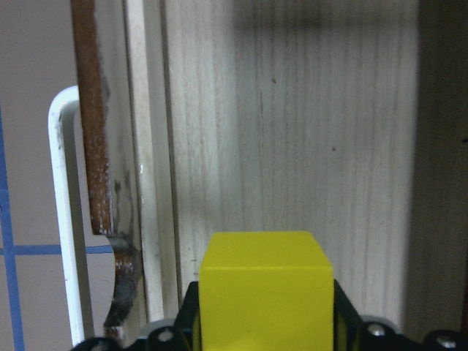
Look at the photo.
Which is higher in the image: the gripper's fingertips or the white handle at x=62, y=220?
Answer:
The white handle at x=62, y=220.
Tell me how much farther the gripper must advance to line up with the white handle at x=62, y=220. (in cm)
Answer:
About 2.0 cm.
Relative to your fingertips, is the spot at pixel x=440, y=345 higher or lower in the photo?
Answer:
Lower.
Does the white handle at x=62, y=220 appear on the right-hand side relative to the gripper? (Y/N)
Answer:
N.
